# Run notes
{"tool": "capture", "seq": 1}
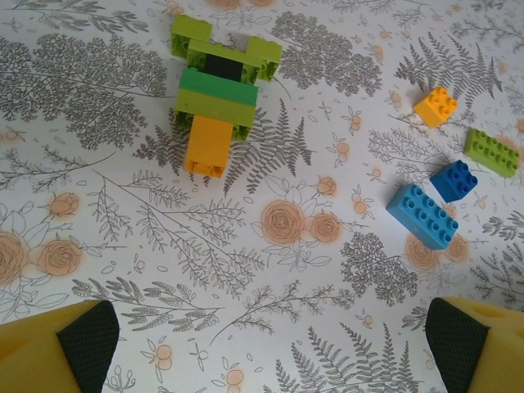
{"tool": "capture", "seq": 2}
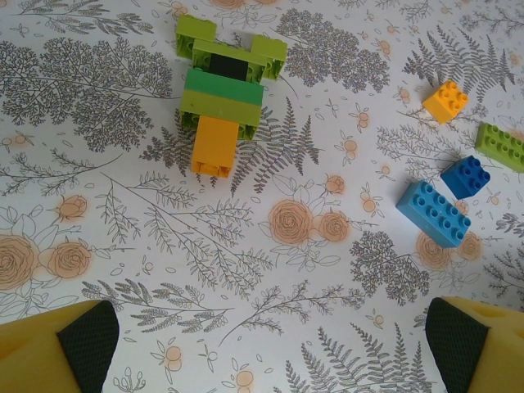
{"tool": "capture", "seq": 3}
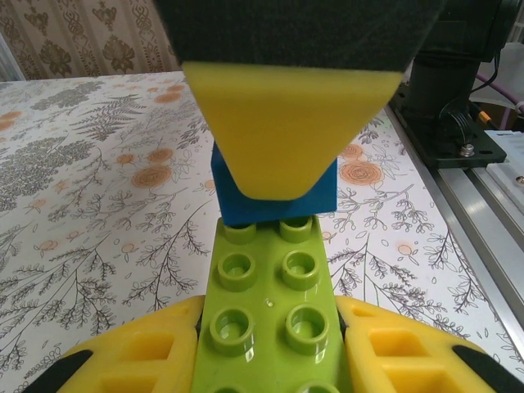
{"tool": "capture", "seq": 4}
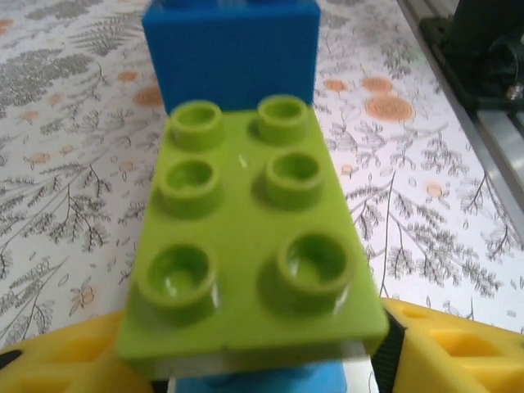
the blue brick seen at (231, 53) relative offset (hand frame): left: 0.9 cm; up: 7.0 cm; forward: 0.4 cm
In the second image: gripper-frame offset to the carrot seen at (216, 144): left: 4.0 cm; up: 0.0 cm; forward: 17.2 cm
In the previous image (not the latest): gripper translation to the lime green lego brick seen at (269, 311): left: 0.1 cm; up: 1.7 cm; back: 1.6 cm
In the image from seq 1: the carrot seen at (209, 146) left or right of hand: left
